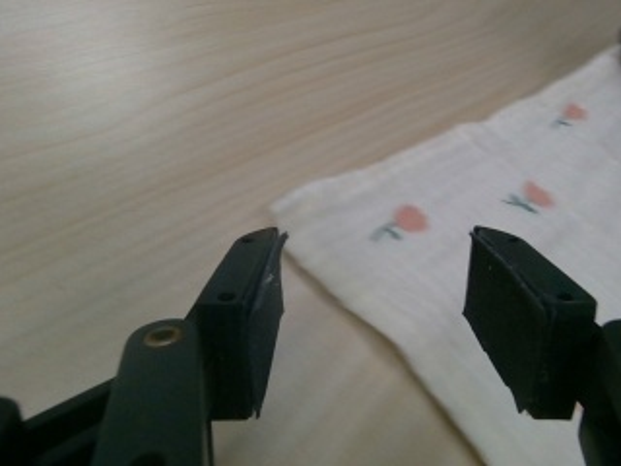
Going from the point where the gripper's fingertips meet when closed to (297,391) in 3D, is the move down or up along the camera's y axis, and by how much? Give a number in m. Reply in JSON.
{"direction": "down", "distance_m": 0.043}

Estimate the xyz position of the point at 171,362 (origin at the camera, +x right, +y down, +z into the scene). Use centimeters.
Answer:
(-2.0, 1.9, 6.3)

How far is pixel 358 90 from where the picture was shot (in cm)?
22.3

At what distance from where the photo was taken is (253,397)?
7.5cm

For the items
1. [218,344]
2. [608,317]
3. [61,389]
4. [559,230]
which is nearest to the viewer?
[218,344]

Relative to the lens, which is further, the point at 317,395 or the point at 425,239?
the point at 425,239

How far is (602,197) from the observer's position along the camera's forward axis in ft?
0.726

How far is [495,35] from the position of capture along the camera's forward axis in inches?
11.74

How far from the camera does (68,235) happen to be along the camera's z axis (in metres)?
0.145

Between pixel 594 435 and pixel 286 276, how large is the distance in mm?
106

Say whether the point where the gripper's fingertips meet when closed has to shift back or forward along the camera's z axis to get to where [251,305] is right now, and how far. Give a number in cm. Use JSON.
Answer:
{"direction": "back", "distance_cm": 3.7}

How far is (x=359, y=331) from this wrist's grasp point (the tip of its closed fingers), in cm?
4.6

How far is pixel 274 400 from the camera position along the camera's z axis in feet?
0.426

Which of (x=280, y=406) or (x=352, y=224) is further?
(x=352, y=224)

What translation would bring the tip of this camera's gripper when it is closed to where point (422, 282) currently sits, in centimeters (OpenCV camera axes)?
(2.8, 1.3, 5.3)

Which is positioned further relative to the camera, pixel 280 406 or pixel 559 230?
pixel 559 230

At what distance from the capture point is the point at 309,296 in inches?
5.95

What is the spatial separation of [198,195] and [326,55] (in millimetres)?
122

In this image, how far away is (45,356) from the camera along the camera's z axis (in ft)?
0.406

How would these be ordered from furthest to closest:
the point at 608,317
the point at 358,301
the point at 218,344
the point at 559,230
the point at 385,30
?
the point at 385,30 > the point at 559,230 > the point at 608,317 > the point at 358,301 > the point at 218,344

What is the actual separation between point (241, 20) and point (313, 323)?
17.8 cm

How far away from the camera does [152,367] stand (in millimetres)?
62

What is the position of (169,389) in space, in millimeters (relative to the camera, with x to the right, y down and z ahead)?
(-19, 21, 58)

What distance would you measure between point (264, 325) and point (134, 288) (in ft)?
0.244

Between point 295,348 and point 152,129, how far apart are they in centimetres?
10.8

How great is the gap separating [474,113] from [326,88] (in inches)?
3.47

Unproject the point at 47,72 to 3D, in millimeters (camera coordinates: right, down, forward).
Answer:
(-111, -68, 182)
